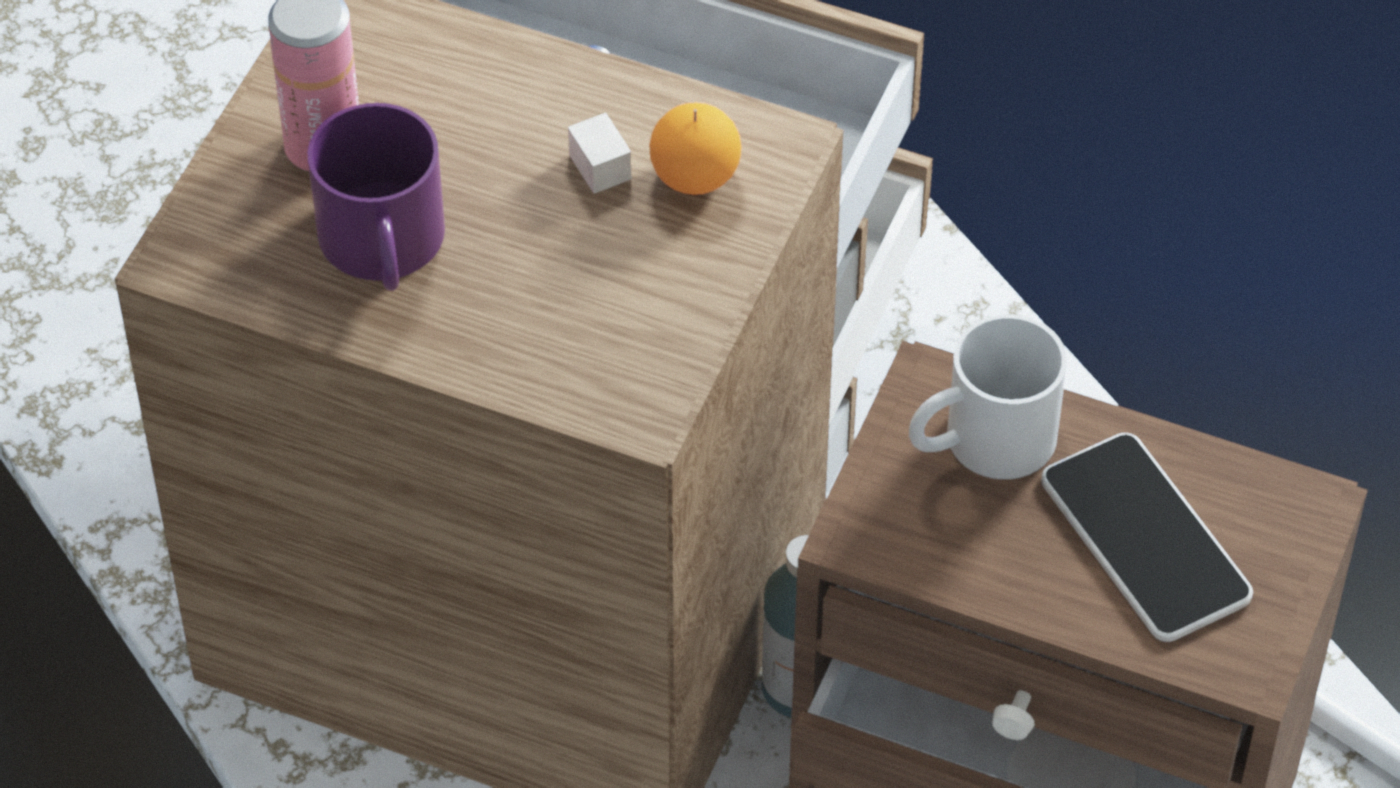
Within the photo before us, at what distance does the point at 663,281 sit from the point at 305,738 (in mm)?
559

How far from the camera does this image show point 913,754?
2.516m

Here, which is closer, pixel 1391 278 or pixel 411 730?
pixel 411 730

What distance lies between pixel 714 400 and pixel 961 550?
19.8 cm

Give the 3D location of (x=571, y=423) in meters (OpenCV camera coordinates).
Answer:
(-0.083, 0.019, 2.405)

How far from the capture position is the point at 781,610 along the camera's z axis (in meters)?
2.741

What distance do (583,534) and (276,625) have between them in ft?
1.173

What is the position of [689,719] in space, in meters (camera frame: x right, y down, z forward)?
(-0.007, 0.233, 2.677)

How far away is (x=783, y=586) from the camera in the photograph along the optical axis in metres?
2.735

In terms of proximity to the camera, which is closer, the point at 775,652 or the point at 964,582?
the point at 964,582

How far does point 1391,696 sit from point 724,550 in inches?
58.54

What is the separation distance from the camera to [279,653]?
277.5cm

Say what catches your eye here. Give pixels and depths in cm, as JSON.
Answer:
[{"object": "phone", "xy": [1146, 537], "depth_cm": 248.4}, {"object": "mug", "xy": [377, 191], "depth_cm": 251.7}]

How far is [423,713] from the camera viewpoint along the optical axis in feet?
9.049

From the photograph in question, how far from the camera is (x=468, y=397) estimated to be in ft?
7.932

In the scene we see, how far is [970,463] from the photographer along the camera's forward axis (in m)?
2.522

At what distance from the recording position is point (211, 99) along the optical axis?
321.6 centimetres

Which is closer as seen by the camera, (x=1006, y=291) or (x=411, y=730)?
(x=411, y=730)
